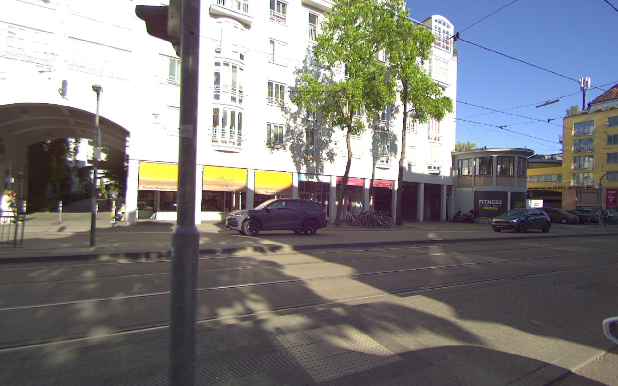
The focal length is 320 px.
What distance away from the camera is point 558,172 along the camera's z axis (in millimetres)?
55015

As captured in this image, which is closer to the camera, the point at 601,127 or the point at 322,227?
the point at 322,227

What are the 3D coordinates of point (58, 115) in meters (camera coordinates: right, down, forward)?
(-14.94, -4.52, 18.72)

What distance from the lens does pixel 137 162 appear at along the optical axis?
65.7 feet

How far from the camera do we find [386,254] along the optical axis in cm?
961

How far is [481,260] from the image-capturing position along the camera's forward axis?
9033mm

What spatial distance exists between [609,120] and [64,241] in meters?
68.6

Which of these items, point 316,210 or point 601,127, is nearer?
point 316,210

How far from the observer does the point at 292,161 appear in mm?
22307

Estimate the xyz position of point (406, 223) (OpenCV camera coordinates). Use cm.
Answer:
(736, 208, 2446)

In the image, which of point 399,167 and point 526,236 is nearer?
point 526,236

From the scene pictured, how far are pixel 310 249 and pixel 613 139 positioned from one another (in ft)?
203

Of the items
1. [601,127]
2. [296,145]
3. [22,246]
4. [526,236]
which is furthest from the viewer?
[601,127]

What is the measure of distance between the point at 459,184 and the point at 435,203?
521 cm

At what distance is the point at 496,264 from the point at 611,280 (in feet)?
7.76

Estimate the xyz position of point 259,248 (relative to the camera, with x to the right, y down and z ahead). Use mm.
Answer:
(-1604, 1591, 9785)

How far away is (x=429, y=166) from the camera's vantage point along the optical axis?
2970cm

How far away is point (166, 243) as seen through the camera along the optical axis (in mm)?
9519

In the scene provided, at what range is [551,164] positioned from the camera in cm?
6211

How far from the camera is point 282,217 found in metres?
14.3

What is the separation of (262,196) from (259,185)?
17.1 ft

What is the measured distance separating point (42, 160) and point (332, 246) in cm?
2576

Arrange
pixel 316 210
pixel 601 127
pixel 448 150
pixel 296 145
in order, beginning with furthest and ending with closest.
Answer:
1. pixel 601 127
2. pixel 448 150
3. pixel 296 145
4. pixel 316 210
